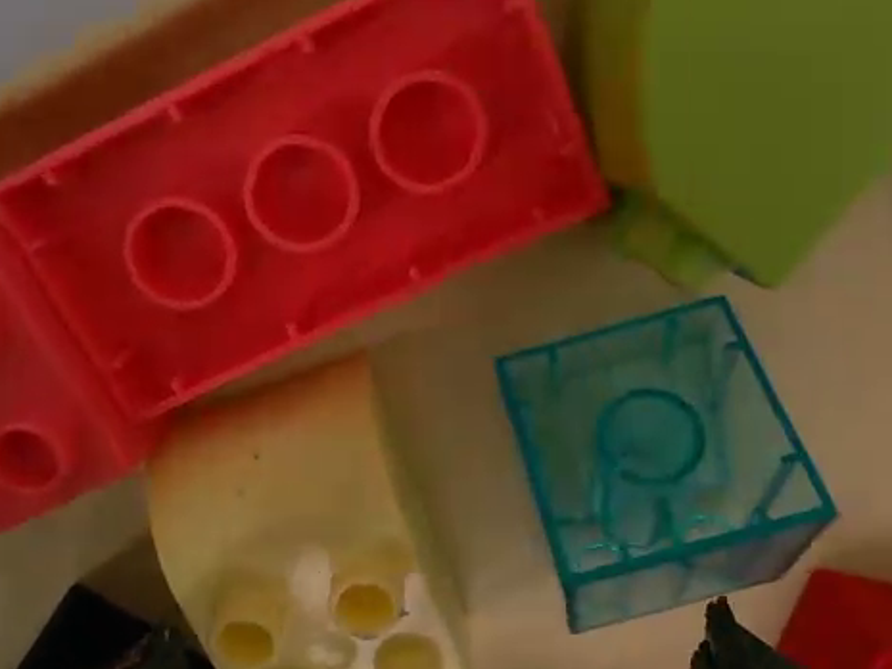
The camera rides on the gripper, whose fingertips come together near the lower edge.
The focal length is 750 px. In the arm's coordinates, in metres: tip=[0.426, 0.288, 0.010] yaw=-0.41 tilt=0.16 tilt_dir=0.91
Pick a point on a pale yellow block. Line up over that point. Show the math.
Pale yellow block: at (307, 543)
Going straight down, the gripper lands at: (429, 626)
Gap right in the picture: about -0.016 m
Gap up in the picture: about 0.014 m
Picture right, in the arm's axes = (cos(yaw), sin(yaw)) = (cos(-0.41), sin(-0.41)) = (0.917, -0.399)
Picture up, in the arm's axes = (-sin(yaw), cos(yaw)) = (0.399, 0.917)
Move = gap right * picture right + gap up * picture up = -0.016 * (0.917, -0.399) + 0.014 * (0.399, 0.917) = (-0.009, 0.019) m
Target = tip + move = (0.426, 0.288) + (-0.009, 0.019) = (0.417, 0.307) m
Distance to move = sqrt((-0.009)^2 + 0.019^2) = 0.021 m
Lined up before the move (within 0.02 m)? 0.021 >= 0.02, so no
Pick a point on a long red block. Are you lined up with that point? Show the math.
Long red block: at (302, 188)
Going straight down, the gripper lands at: (429, 626)
Gap right in the picture: about -0.014 m
Gap up in the picture: about 0.058 m
Picture right, in the arm's axes = (cos(yaw), sin(yaw)) = (cos(-0.41), sin(-0.41)) = (0.917, -0.399)
Picture up, in the arm's axes = (-sin(yaw), cos(yaw)) = (0.399, 0.917)
Move = gap right * picture right + gap up * picture up = -0.014 * (0.917, -0.399) + 0.058 * (0.399, 0.917) = (0.010, 0.059) m
Target = tip + move = (0.426, 0.288) + (0.010, 0.059) = (0.436, 0.347) m
Distance to move = sqrt(0.010^2 + 0.059^2) = 0.060 m
Lined up (within 0.02 m)? 0.060 >= 0.02, so no
